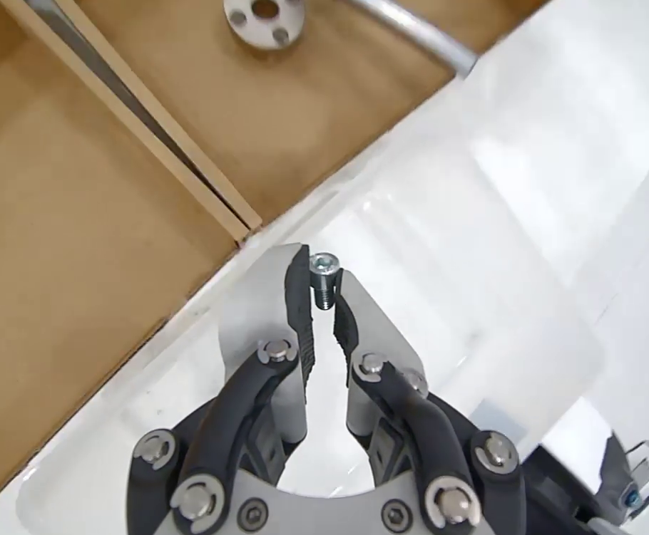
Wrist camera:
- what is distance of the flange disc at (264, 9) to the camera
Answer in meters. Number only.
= 0.247
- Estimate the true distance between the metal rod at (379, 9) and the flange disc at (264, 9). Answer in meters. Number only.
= 0.087
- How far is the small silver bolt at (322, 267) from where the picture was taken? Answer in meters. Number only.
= 0.132
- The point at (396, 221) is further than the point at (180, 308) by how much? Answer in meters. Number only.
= 0.039
